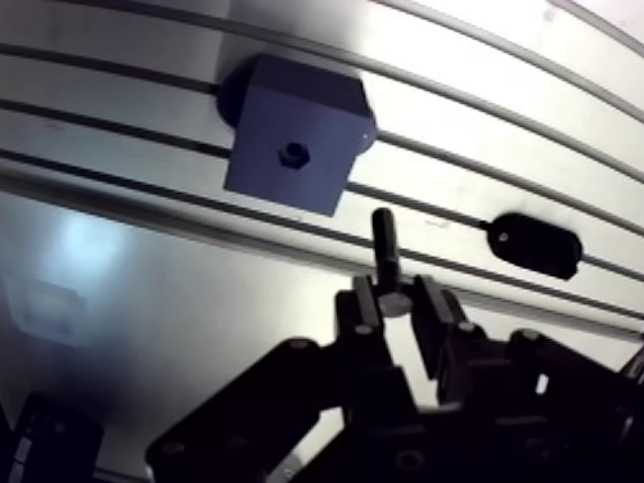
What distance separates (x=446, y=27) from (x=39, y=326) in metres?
0.502

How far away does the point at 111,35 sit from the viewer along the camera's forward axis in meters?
0.311

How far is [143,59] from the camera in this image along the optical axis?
12.75 inches

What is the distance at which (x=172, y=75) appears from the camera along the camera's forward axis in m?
0.338

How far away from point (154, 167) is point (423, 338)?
29.4 cm

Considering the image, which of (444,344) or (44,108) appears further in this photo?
(44,108)

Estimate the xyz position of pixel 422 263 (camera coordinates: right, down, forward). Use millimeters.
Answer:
(90, 20, 440)

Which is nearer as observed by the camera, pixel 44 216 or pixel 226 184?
pixel 226 184

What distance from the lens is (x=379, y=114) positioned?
354 millimetres

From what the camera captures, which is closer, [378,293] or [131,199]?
[378,293]

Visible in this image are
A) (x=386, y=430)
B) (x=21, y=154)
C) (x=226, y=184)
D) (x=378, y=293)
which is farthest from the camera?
(x=21, y=154)

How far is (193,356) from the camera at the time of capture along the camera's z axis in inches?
19.90

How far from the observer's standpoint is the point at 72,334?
48.9cm

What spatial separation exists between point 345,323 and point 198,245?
11.22 inches

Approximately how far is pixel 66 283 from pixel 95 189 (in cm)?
11.6

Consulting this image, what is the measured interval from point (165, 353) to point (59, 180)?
0.720 feet

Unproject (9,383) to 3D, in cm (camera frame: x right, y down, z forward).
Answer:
(-42.7, 19.5, 55.8)

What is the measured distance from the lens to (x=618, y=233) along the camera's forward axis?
41.9 centimetres

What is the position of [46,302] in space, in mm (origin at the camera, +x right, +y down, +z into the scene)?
(-288, 64, 458)

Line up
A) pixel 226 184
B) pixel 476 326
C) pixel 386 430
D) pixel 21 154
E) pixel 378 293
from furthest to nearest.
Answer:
1. pixel 21 154
2. pixel 226 184
3. pixel 378 293
4. pixel 476 326
5. pixel 386 430

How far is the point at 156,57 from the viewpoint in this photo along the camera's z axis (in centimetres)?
32.3

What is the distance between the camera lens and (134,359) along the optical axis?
50.9 centimetres

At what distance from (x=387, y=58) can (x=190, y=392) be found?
42.5 cm
